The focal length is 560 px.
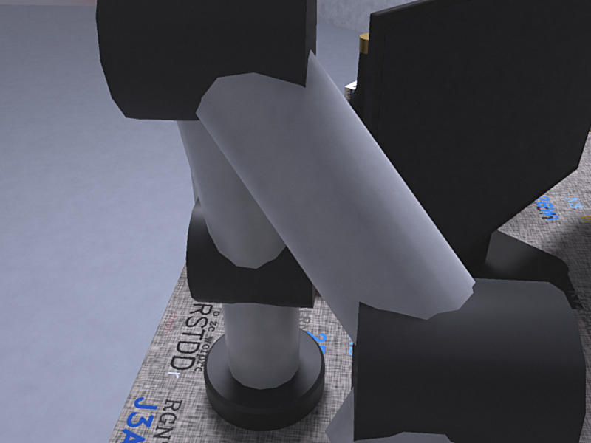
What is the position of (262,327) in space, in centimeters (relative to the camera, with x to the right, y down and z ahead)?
(-3.1, 9.9, 51.9)

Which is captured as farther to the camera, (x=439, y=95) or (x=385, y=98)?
(x=439, y=95)

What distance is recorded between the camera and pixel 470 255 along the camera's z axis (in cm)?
73.2

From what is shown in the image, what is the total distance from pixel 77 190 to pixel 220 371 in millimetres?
2012

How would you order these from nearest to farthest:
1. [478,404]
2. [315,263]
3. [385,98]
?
[478,404] < [315,263] < [385,98]

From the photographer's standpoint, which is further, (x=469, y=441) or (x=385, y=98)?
(x=385, y=98)

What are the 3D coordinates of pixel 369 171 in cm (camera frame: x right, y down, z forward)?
(3.8, -2.6, 29.1)

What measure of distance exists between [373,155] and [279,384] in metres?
0.34

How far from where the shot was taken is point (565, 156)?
0.80m

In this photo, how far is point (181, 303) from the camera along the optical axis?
0.72 m

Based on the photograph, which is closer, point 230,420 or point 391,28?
point 391,28

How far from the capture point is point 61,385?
59.79 inches

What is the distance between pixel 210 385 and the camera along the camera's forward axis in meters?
0.57

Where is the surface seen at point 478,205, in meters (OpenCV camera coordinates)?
(0.215, -0.019, 0.657)

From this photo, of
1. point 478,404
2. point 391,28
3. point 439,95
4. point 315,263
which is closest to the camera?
point 478,404

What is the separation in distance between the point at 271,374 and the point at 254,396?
1.12 inches

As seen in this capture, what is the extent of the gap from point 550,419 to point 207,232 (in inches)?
11.67

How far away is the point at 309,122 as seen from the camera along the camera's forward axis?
289 mm

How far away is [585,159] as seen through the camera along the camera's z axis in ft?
3.43

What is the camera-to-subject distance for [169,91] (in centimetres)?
30.2

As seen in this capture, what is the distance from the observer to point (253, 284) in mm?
474

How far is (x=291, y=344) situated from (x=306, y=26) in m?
0.35

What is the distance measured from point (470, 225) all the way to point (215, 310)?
0.33 m
